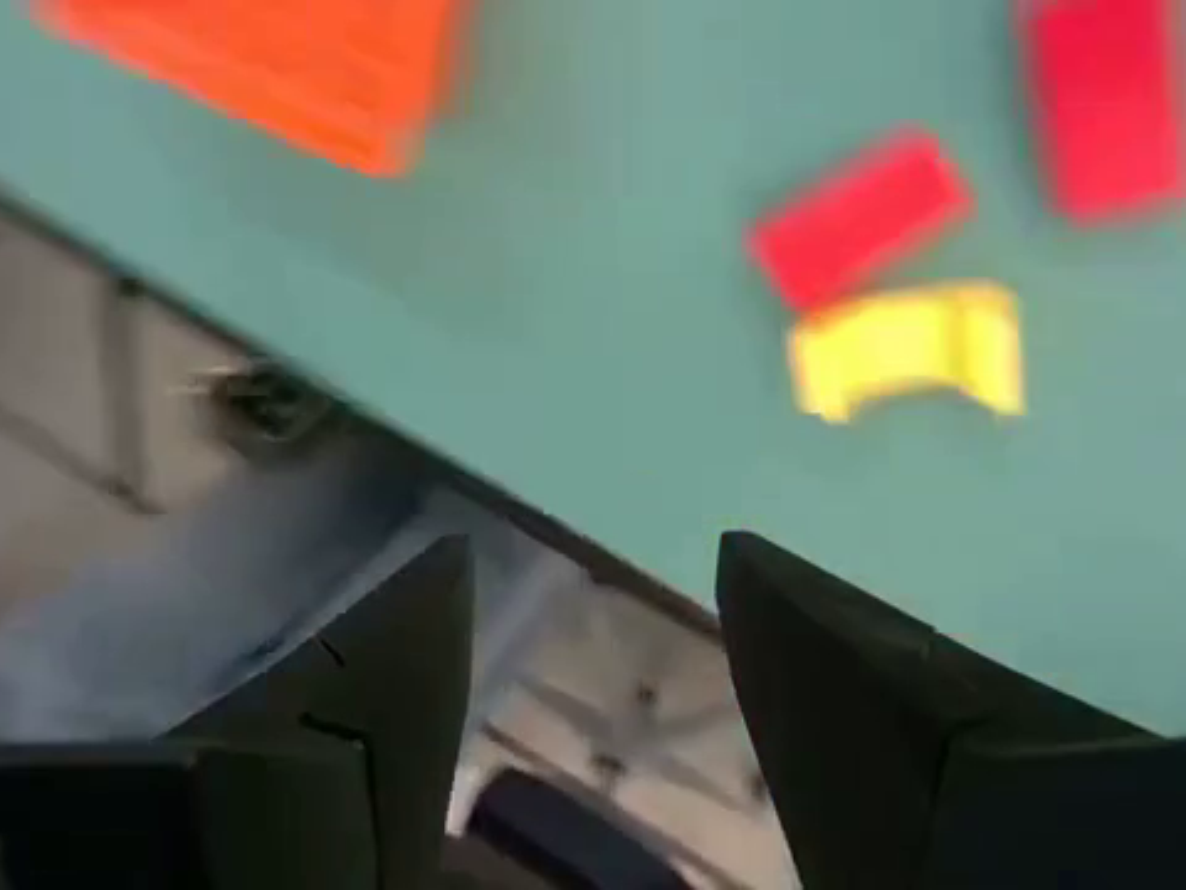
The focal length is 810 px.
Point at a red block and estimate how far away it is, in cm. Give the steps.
Location: (893, 199)
Endpoints: (832, 176), (888, 263)
Apparent size = √((888 − 832)² + (263 − 176)²) = 103 px
Real size ≈ 3.3 cm
Distance = focal length × real size / apparent size = 810 × 3.3 / 103 = 26.0 cm
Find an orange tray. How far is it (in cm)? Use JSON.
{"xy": [322, 70], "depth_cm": 29.5}
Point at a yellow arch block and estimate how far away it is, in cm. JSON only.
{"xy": [908, 342], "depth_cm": 26.2}
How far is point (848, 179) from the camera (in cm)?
24.7
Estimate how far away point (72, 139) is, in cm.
39.7
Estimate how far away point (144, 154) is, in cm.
38.2
